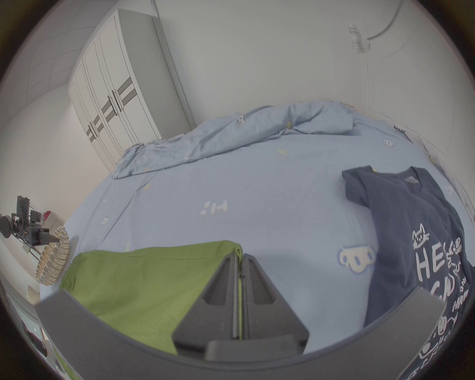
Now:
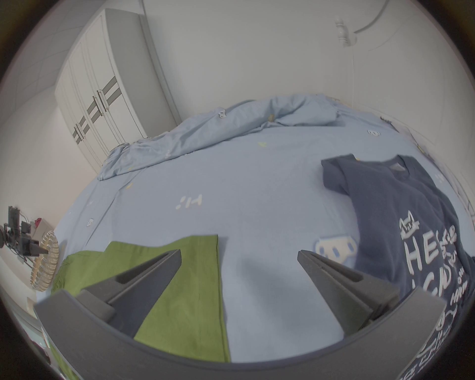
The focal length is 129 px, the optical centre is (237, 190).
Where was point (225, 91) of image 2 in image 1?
[239, 95]
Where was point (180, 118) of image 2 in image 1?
[194, 120]
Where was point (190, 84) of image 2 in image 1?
[204, 88]
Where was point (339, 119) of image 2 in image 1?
[356, 128]
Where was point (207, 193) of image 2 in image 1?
[231, 200]
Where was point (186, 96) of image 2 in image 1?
[200, 99]
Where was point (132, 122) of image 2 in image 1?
[147, 123]
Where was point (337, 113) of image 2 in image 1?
[353, 121]
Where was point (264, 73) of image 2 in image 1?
[278, 78]
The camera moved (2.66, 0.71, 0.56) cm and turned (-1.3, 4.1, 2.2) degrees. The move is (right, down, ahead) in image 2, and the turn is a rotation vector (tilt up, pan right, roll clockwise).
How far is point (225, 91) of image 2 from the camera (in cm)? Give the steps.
Same point in image 1: (239, 95)
Lens distortion: too large to triangulate
Depth ~ 105.2 cm
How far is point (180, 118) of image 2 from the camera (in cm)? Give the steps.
Same point in image 1: (194, 120)
Lens distortion: too large to triangulate
Depth ~ 127.5 cm
